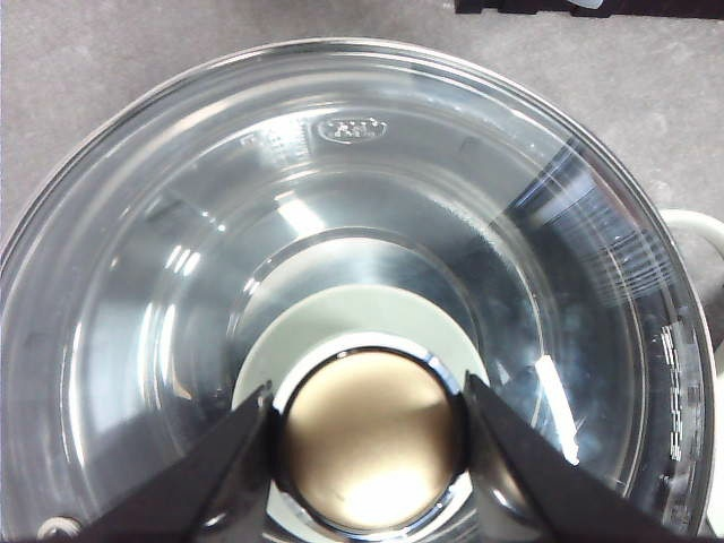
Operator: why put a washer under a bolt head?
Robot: It spreads the clamping load and protects the surface from damage.
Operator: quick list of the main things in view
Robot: glass lid, gold-topped knob, dark gripper fingers, grey surface
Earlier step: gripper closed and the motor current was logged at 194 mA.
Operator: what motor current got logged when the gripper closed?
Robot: 194 mA
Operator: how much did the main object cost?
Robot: can't tell from a photo
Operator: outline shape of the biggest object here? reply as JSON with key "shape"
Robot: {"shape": "round"}
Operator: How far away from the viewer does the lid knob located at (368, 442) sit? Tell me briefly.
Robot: The distance from the camera to the lid knob located at (368, 442) is 9.6cm.
